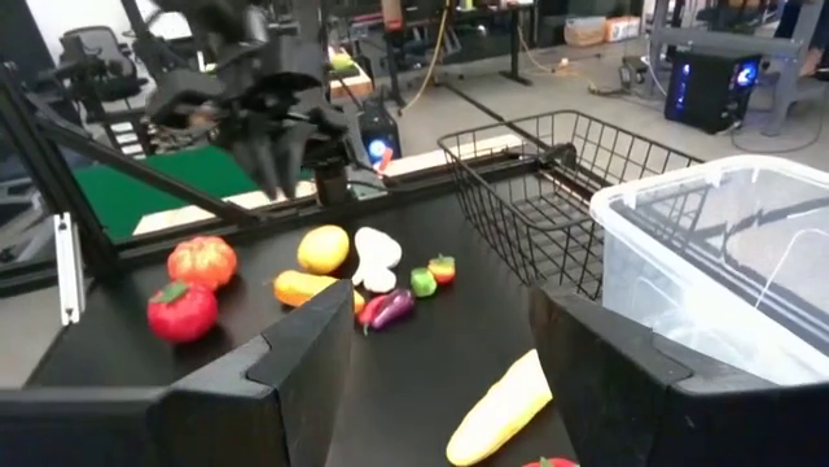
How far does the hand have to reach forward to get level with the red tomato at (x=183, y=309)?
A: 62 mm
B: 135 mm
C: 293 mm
C
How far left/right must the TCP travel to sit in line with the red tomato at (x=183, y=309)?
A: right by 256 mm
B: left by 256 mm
B
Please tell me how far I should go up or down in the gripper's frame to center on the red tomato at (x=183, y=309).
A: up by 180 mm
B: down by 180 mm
B
